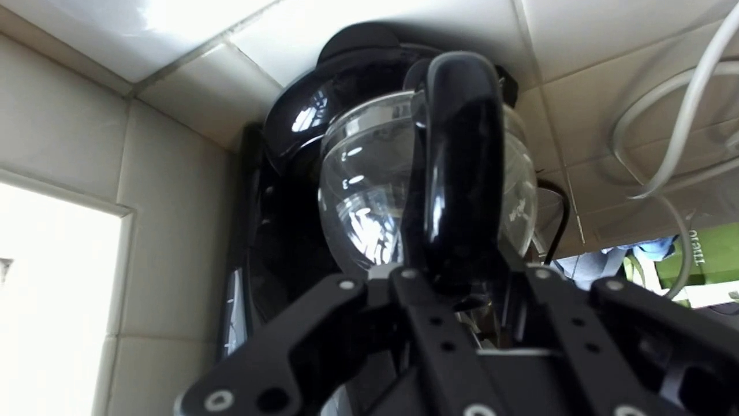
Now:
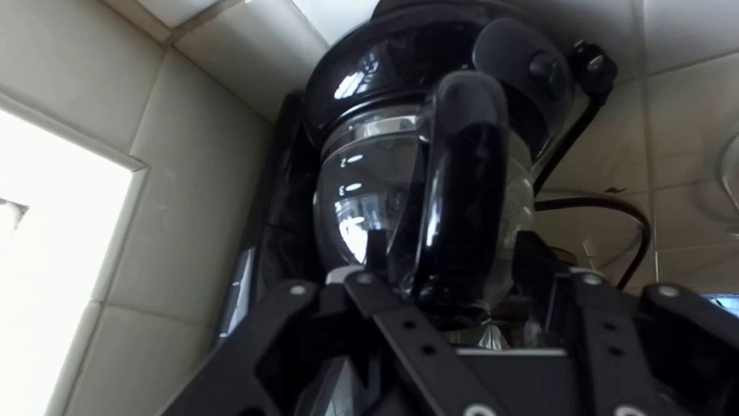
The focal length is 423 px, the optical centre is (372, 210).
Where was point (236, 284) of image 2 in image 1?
[231, 301]
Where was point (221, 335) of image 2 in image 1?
[226, 345]
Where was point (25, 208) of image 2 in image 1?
[10, 261]
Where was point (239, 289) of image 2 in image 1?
[233, 305]
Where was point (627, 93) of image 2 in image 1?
[531, 97]
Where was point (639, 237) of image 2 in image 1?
[561, 206]
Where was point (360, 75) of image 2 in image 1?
[313, 110]
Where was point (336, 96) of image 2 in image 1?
[294, 129]
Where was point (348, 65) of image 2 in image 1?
[302, 101]
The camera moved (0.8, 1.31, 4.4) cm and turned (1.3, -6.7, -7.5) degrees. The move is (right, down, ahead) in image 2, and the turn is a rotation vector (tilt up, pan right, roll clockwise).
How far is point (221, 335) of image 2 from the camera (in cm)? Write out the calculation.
Same point in image 1: (226, 345)
Lens distortion: small
With the camera's turn undone = (226, 345) rotated by (-1.3, 6.7, 7.5) degrees = (262, 334)
Shift in x = 262 - 221 = 41 px
Pixels from centre = 262 - 372 = -110 px
Depth = (focal length * move right - pixels from centre * move ahead) / shift = (423 * 0.8 - (-110) * 4.4) / 41 = (338.4 - (-484)) / 41 = 822.4 / 41 = 20.1 cm
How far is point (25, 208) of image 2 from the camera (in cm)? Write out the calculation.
Same point in image 1: (10, 261)
Lens distortion: small
With the camera's turn undone = (10, 261) rotated by (-1.3, 6.7, 7.5) degrees = (84, 225)
Shift in x = 84 - 25 = 59 px
Pixels from centre = 84 - 372 = -288 px
Depth = (focal length * move right - pixels from centre * move ahead) / shift = (423 * 0.8 - (-288) * 4.4) / 59 = (338.4 - (-1267.2)) / 59 = 1605.6 / 59 = 27.2 cm
